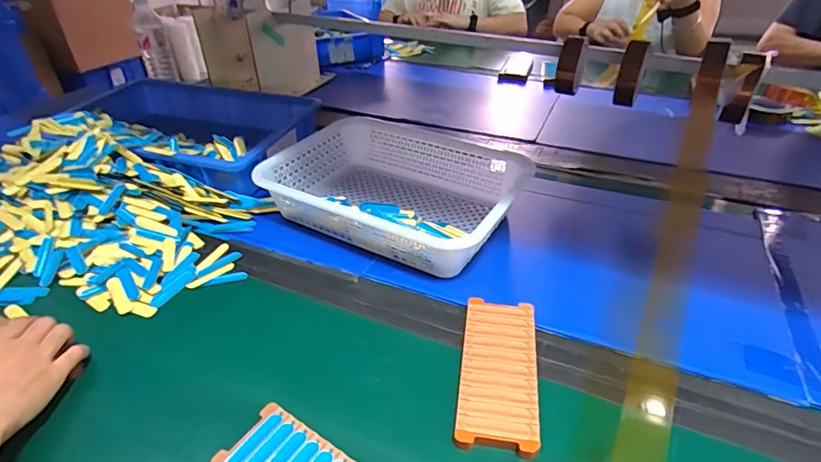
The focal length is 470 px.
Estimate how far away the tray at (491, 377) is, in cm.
48.6
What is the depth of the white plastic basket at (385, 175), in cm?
72.2
